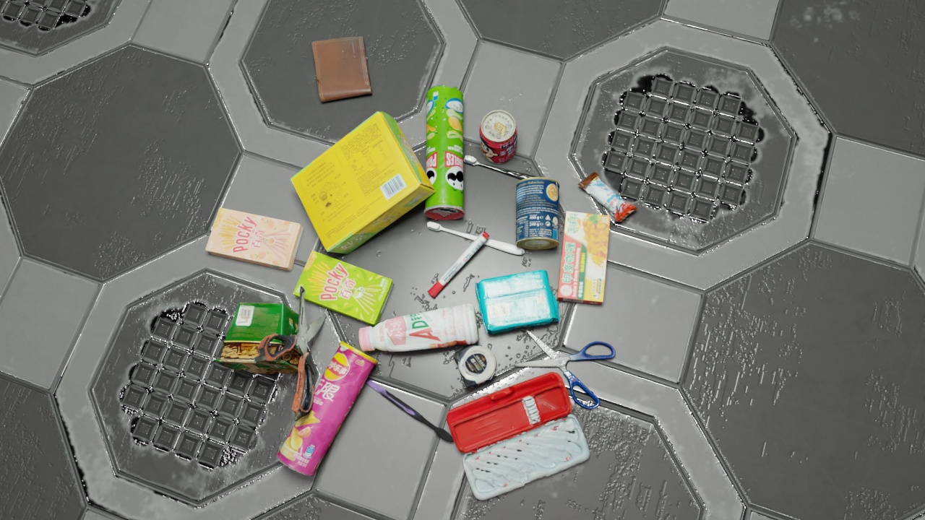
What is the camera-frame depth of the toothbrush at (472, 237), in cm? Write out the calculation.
Opposite edges: (426, 223), (525, 252)
Real size parallel to the image plane: about 18.2 cm
Size in the image = sqrt((525 - 426)^2 + (252 - 223)^2) = 103 px
Focal length: about 660 px
Distance = focal length * real size / size in the image = 660 * 18.2 / 103 = 116.6 cm
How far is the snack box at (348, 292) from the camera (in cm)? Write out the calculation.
Opposite edges: (301, 271), (385, 303)
Real size parallel to the image plane: about 15.6 cm
Size in the image = sqrt((385 - 301)^2 + (303 - 271)^2) = 90 px
Distance = focal length * real size / size in the image = 660 * 15.6 / 90 = 114.4 cm
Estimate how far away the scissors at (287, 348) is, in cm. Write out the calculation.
Opposite edges: (302, 287), (297, 418)
Real size parallel to the image plane: about 21.0 cm
Size in the image = sqrt((302 - 297)^2 + (418 - 287)^2) = 131 px
Distance = focal length * real size / size in the image = 660 * 21.0 / 131 = 105.8 cm
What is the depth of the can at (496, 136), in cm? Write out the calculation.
Opposite edges: (498, 110), (498, 164)
Real size parallel to the image plane: about 9.6 cm
Size in the image = 164 - 110 = 54 px
Distance = focal length * real size / size in the image = 660 * 9.6 / 54 = 117.3 cm
